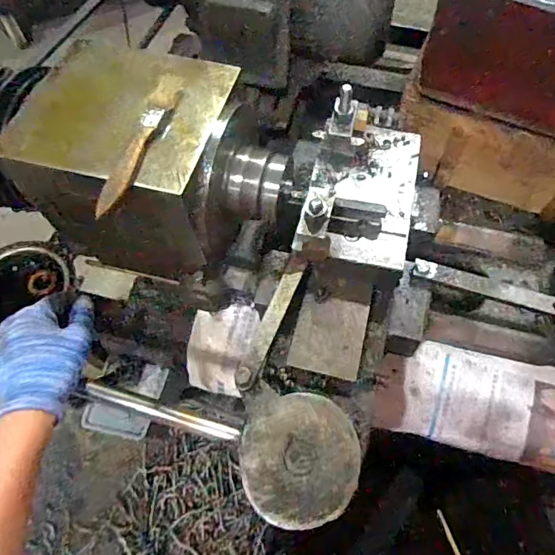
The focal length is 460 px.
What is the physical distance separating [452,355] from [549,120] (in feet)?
1.029

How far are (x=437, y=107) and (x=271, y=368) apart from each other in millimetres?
394

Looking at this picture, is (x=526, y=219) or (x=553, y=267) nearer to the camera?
(x=553, y=267)

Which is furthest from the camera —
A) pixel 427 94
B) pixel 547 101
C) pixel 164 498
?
pixel 164 498

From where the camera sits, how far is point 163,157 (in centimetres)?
38.4

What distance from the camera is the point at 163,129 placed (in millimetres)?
395

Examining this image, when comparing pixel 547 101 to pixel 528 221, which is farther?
pixel 528 221

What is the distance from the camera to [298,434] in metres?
0.419

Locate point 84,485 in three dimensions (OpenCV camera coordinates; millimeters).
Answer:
(-478, 513, 1313)

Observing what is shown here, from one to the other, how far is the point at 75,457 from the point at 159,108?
3.778 ft

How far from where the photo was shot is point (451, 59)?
505mm

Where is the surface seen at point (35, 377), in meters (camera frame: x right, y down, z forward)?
(-0.202, 0.081, 0.431)

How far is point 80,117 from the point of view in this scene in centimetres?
43.5

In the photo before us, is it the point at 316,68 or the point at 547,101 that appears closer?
the point at 547,101

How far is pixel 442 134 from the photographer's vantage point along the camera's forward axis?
0.602 metres

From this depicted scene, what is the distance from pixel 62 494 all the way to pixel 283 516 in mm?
1055

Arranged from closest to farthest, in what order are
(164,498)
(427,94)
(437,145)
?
(427,94) → (437,145) → (164,498)

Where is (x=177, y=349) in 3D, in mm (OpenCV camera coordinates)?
(-135, 95, 678)

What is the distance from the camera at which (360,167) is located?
492mm

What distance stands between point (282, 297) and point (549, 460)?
1.225 feet

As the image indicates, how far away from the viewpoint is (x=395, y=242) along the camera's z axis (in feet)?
1.490

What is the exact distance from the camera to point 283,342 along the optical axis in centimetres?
46.5

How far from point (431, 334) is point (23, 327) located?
15.44 inches
